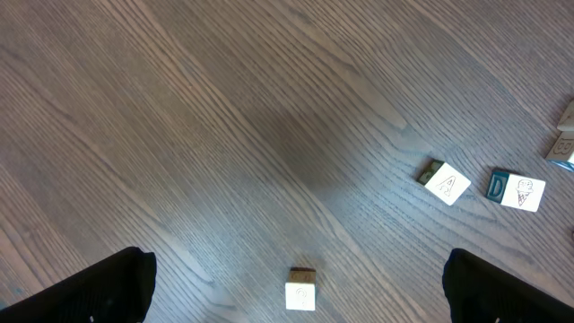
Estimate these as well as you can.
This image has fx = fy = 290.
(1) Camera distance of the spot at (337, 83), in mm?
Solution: About 304 millimeters.
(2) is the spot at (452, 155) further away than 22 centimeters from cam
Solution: Yes.
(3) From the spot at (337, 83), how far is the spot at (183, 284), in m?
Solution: About 0.297 meters.
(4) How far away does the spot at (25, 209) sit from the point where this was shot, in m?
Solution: About 0.379 meters.
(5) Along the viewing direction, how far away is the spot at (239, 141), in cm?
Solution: About 32.6 centimeters.
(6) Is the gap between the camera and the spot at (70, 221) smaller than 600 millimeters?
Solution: Yes.
